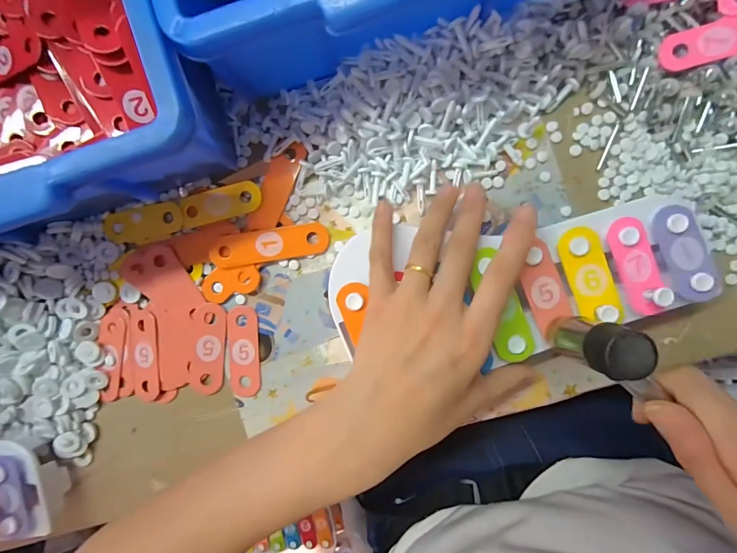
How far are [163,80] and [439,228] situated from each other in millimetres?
158

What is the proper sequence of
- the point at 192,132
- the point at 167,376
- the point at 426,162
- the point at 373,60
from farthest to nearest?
the point at 167,376
the point at 426,162
the point at 373,60
the point at 192,132

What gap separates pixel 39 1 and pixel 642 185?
403mm

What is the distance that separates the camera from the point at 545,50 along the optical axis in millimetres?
234

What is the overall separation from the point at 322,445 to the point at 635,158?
270 mm

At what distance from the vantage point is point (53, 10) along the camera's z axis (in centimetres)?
21.5

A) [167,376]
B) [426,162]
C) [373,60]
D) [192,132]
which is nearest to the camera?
[192,132]

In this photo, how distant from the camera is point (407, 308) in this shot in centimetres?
19.3

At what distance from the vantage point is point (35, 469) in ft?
0.829

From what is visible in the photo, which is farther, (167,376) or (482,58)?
(167,376)

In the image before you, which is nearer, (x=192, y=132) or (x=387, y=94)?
(x=192, y=132)

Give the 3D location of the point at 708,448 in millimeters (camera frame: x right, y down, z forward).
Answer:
(149, 76, 156)

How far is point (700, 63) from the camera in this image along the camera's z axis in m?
0.226

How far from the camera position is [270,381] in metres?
0.271

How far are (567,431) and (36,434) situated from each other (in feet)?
1.291

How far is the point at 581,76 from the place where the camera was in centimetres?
23.7

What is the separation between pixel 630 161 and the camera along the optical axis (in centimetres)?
24.1

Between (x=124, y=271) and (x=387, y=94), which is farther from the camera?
(x=124, y=271)

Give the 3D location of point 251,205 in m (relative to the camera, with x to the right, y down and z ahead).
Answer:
(-0.086, -0.052, 0.263)

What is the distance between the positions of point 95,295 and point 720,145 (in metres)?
0.448

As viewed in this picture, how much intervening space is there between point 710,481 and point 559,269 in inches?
4.59

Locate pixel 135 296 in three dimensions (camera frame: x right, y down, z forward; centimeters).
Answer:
(-17.6, 1.5, 26.7)

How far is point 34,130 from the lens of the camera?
24.4 cm
